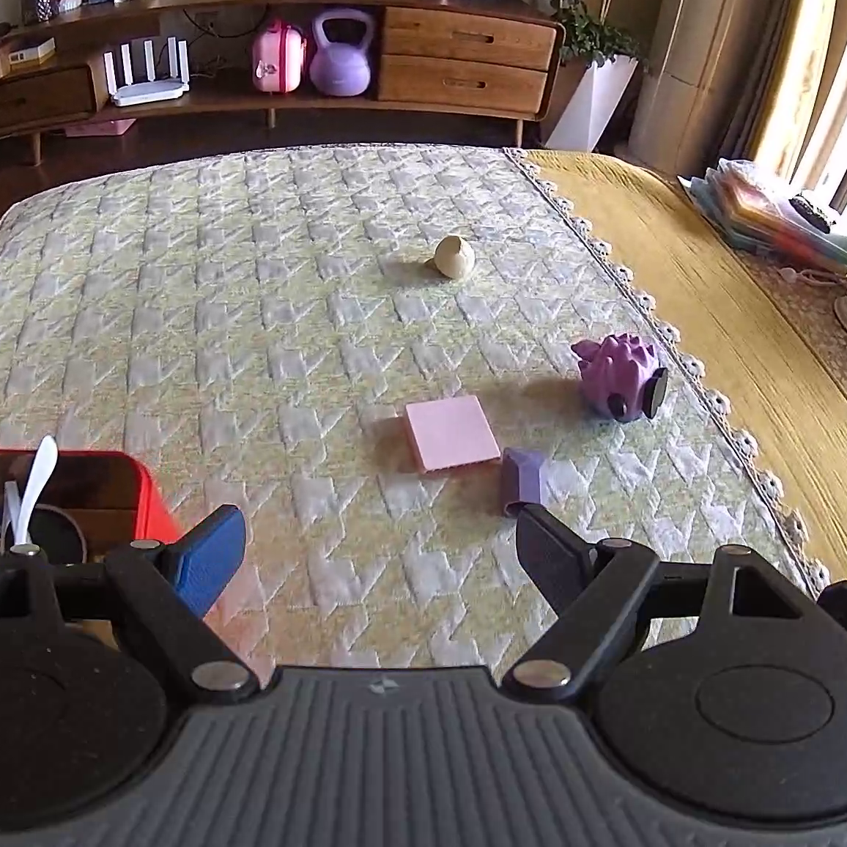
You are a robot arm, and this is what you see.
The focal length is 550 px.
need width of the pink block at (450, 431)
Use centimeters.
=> about 4.4 centimeters
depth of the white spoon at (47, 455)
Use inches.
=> about 7.5 inches
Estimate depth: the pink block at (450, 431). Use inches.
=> about 11.3 inches
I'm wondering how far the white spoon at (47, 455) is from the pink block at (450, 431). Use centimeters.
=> about 19.6 centimeters
